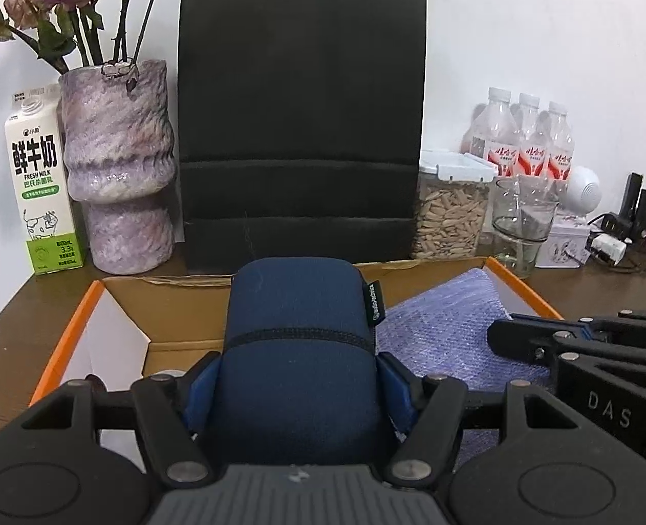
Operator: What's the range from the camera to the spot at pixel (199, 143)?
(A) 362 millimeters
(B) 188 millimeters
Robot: (A) 362 millimeters
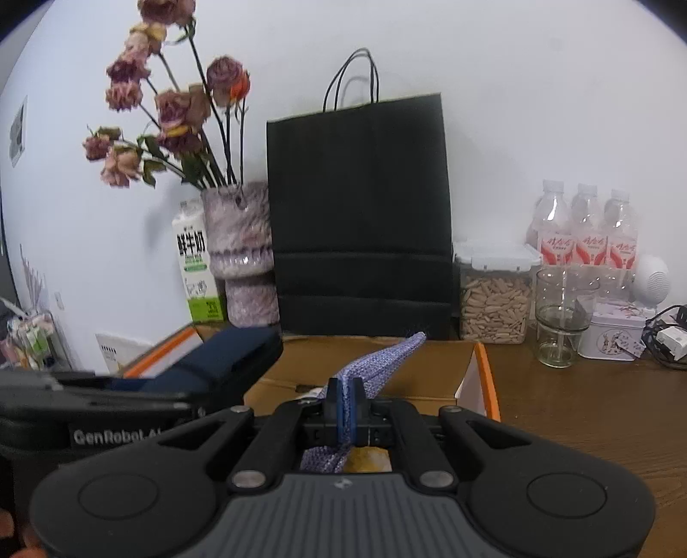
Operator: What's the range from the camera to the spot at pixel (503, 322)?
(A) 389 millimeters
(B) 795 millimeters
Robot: (A) 389 millimeters
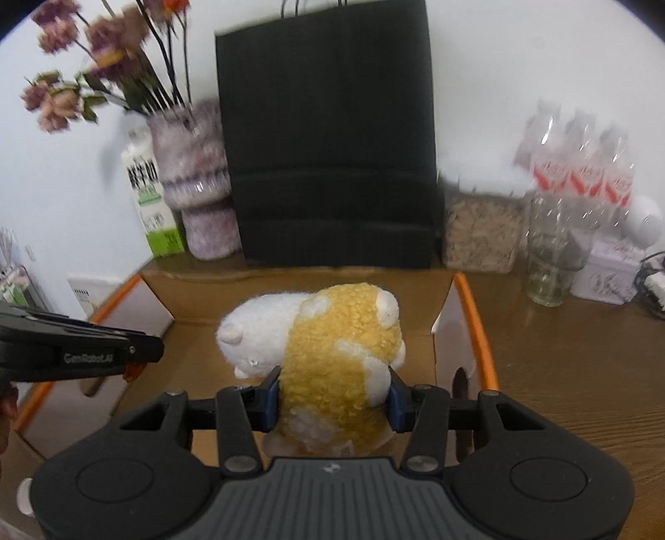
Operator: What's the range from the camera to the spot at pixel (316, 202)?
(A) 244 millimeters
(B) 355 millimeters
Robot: (B) 355 millimeters
